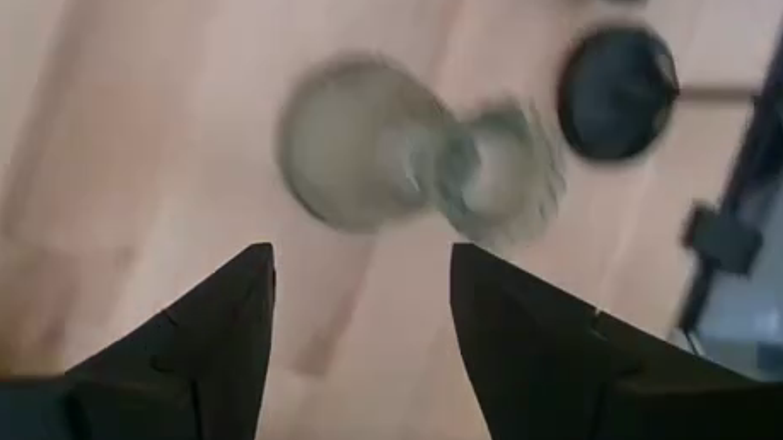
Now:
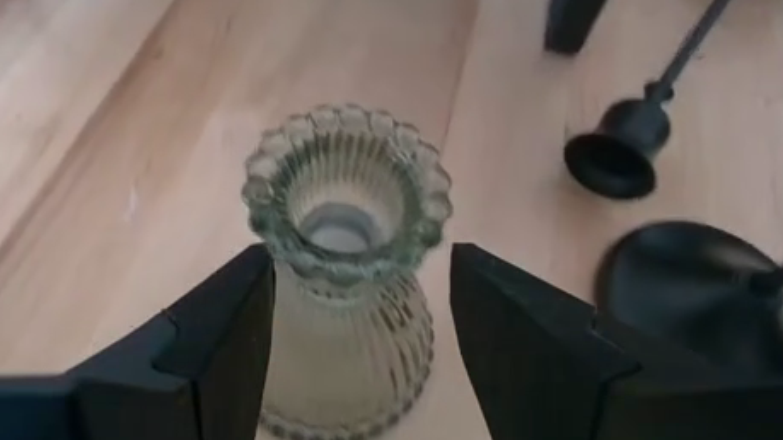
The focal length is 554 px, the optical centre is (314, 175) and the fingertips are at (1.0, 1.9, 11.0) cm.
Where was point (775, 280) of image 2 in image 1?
[674, 96]
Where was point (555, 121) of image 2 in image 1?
out of view
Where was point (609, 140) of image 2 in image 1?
out of view
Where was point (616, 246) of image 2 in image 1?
[592, 38]
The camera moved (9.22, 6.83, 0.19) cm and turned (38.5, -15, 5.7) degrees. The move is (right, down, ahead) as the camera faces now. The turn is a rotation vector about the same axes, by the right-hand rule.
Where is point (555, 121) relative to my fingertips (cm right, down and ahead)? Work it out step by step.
Same point in image 1: out of view, so can't triangulate
Depth ≈ 23.0 cm
Right of the camera = (x − centre x) × depth / focal length = (555 − 314) × 23.0 / 554 = 10.0 cm
Down from the camera = (y − centre y) × depth / focal length = (121 − 175) × 23.0 / 554 = -2.2 cm
Offset = (right, down, depth) − fingertips = (10.0, -2.2, 23.0) − (1.0, 1.9, 11.0) = (9.0, -4.1, 12.0) cm
Between the fingers? no
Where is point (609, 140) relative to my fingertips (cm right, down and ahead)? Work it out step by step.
Same point in image 1: out of view, so can't triangulate
Depth ≈ 19.2 cm
Right of the camera = (x − centre x) × depth / focal length = (609 − 314) × 19.2 / 554 = 10.2 cm
Down from the camera = (y − centre y) × depth / focal length = (140 − 175) × 19.2 / 554 = -1.2 cm
Offset = (right, down, depth) − fingertips = (10.2, -1.2, 19.2) − (1.0, 1.9, 11.0) = (9.2, -3.1, 8.2) cm
Between the fingers? no
